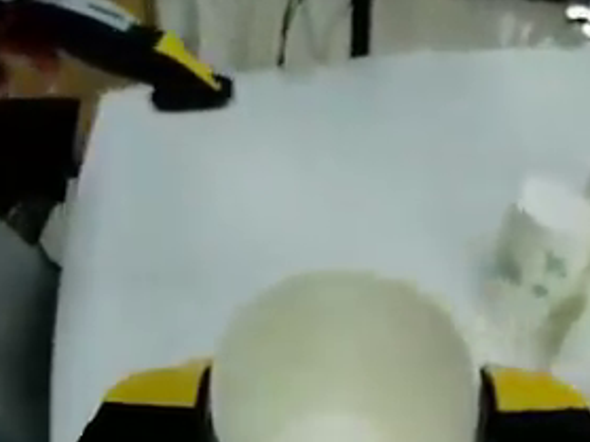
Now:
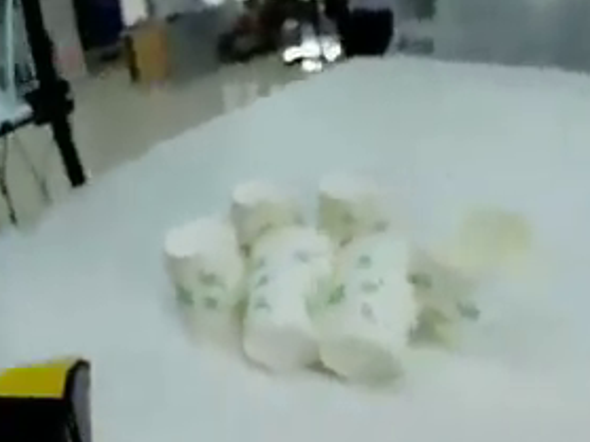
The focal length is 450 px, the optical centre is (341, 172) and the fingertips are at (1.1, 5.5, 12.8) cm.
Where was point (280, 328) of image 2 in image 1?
out of view
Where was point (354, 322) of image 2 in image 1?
out of view
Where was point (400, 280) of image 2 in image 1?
out of view
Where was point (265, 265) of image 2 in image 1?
out of view
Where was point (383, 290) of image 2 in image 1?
out of view
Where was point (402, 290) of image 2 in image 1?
out of view
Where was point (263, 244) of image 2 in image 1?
out of view
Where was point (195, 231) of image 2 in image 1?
[556, 191]
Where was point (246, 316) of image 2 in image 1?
[572, 329]
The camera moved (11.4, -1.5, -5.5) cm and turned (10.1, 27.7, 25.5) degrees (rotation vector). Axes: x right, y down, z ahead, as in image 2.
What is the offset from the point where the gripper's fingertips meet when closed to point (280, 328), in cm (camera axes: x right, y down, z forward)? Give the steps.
Same point in image 1: out of view, so can't triangulate
Depth ≈ 26.8 cm
Right of the camera ≈ -3.8 cm
Down from the camera ≈ 9.8 cm
Offset = (right, down, depth) - fingertips = (-3.8, 9.8, 26.8) - (1.1, 5.5, 12.8) = (-4.9, 4.3, 14.0) cm
If I closed now, would that point be between the fingertips? no
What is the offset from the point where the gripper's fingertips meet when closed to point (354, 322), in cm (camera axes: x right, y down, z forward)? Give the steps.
Same point in image 1: out of view, so can't triangulate
Depth ≈ 25.8 cm
Right of the camera ≈ 0.8 cm
Down from the camera ≈ 9.0 cm
Offset = (right, down, depth) - fingertips = (0.8, 9.0, 25.8) - (1.1, 5.5, 12.8) = (-0.3, 3.5, 13.0) cm
If I closed now, would that point be between the fingertips? no
